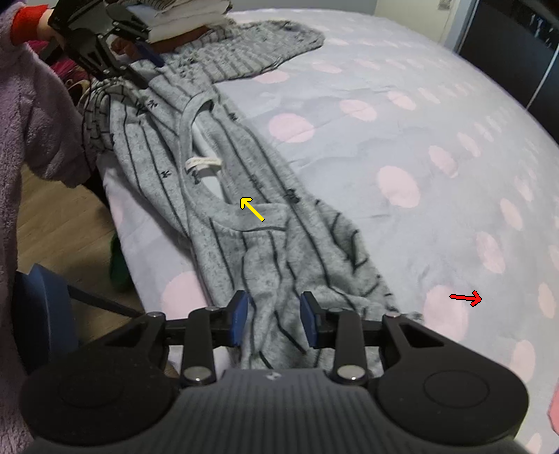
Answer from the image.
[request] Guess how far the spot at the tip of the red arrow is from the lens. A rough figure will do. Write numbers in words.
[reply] Twenty-four centimetres
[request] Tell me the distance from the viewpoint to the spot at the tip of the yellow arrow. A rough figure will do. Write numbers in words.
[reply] Twenty-four centimetres
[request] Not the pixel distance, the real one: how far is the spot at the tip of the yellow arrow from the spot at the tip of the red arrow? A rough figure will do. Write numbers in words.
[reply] Thirty centimetres
